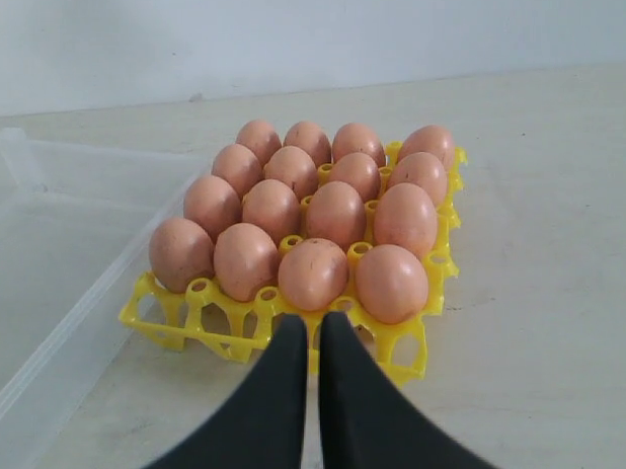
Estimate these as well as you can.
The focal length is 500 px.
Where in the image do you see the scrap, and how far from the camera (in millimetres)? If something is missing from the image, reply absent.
absent
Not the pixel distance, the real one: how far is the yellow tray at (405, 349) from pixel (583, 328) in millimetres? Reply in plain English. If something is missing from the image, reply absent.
In the real scene, the yellow tray at (405, 349) and pixel (583, 328) are separated by 115 mm, point to point.
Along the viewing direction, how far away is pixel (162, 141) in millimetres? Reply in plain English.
Seen from the camera, pixel (162, 141) lies at a depth of 579 mm.
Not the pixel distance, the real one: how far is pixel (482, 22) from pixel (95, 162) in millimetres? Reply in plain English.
The vector from pixel (482, 22) to pixel (95, 162) has a length of 460 mm.
